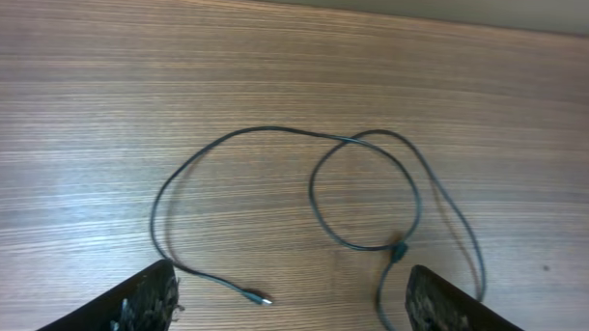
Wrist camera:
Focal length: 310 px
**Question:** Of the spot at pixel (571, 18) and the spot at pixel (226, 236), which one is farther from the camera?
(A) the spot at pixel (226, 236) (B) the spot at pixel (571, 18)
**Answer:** B

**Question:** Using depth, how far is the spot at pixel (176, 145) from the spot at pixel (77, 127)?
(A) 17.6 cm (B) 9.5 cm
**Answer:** B

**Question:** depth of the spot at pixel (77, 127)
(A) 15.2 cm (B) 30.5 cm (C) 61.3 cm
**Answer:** B

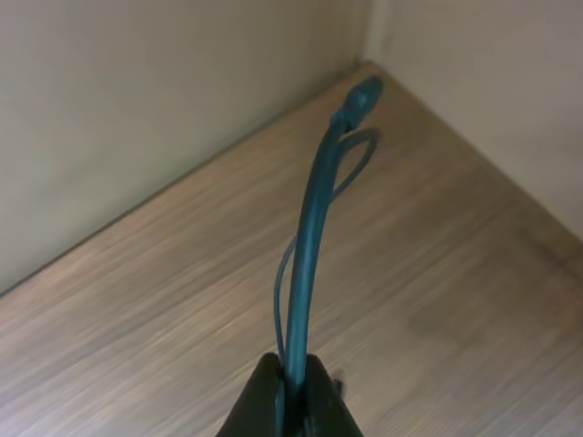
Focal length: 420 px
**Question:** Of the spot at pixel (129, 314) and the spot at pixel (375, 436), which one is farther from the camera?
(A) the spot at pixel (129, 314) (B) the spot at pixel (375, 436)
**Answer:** A

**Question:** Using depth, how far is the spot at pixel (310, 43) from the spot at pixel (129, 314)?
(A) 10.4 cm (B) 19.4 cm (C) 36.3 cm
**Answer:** C

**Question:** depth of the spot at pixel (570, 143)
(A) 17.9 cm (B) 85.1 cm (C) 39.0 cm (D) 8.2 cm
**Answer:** C

